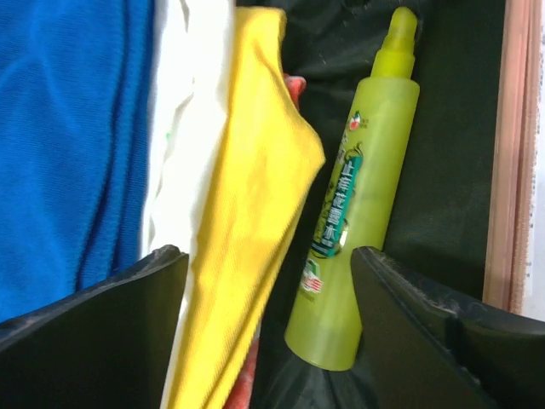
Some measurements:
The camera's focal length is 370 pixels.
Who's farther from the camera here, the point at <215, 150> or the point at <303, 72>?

The point at <303, 72>.

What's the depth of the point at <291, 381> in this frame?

About 25 cm.

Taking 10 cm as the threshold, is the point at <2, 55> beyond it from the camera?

Yep.

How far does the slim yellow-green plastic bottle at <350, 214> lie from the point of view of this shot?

About 21 cm.

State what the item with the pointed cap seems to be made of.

It seems to be made of plastic.

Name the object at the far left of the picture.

A blue cloth

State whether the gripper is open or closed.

The gripper is open.

